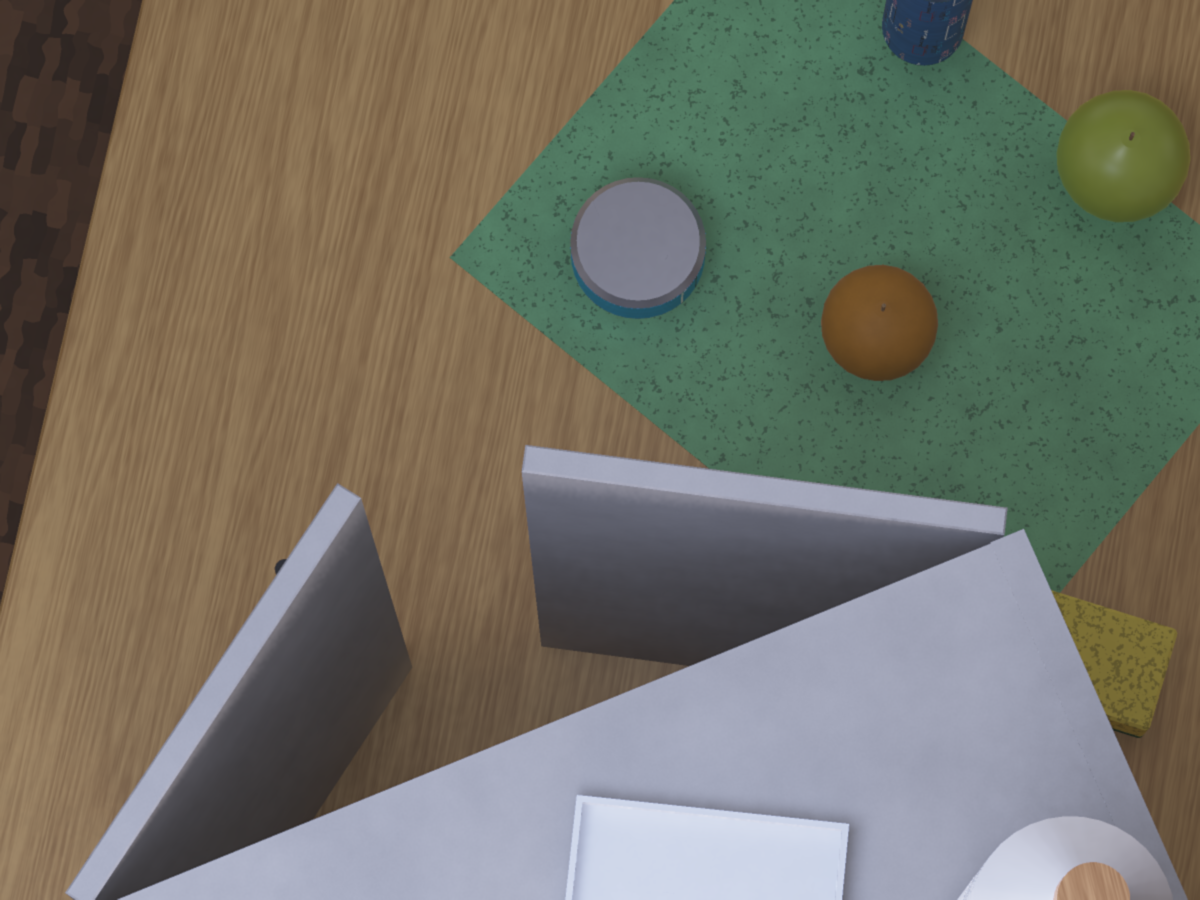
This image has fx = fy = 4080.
| the can near (638,248) grasp width (feet) | 0.3 |
